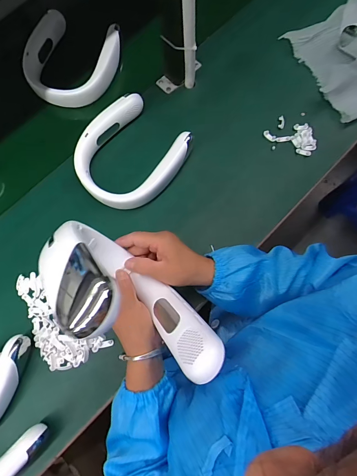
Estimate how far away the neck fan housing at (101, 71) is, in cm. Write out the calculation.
Edges: (22, 60), (119, 60)
Real size ≈ 21.7 cm
Size in the image = 119 - 22 = 97 px
Focal length ≈ 300 px
Depth = focal length · real size / size in the image = 300 · 21.7 / 97 = 67.1 cm
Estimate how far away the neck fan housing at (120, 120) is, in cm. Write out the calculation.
Edges: (143, 99), (80, 183)
Real size ≈ 20.3 cm
Size in the image = √((143 - 80)² + (183 - 99)²) = 105 px
Depth = focal length · real size / size in the image = 300 · 20.3 / 105 = 58.0 cm
